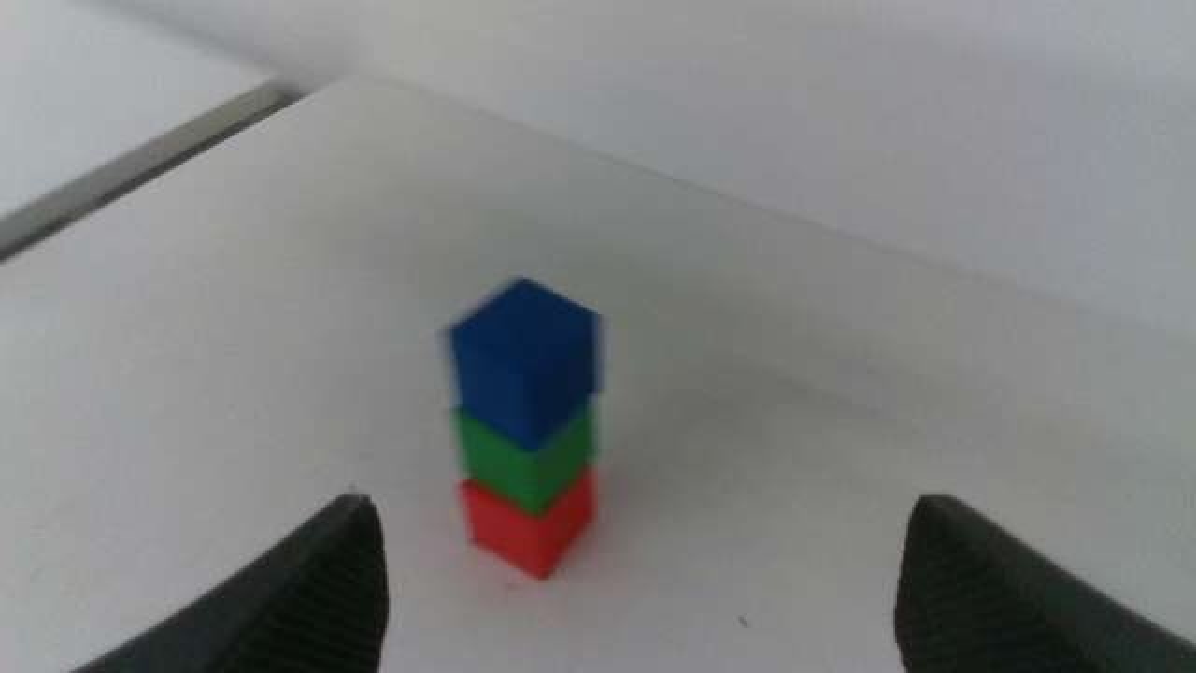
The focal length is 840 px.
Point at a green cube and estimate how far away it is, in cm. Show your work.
Pixel: (526, 475)
Opposite edges: (463, 461), (588, 458)
Size in the image = sqrt((588 - 463)^2 + (461 - 458)^2) = 125 px
True size ≈ 6.2 cm
Depth = focal length * true size / size in the image = 840 * 6.2 / 125 = 41.7 cm
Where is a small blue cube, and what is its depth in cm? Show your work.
Pixel: (526, 339)
Opposite edges: (464, 320), (587, 398)
Size in the image = sqrt((587 - 464)^2 + (398 - 320)^2) = 146 px
True size ≈ 6.8 cm
Depth = focal length * true size / size in the image = 840 * 6.8 / 146 = 39.1 cm
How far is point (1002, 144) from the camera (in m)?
0.559
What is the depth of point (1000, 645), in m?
0.093
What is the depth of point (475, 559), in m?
0.455
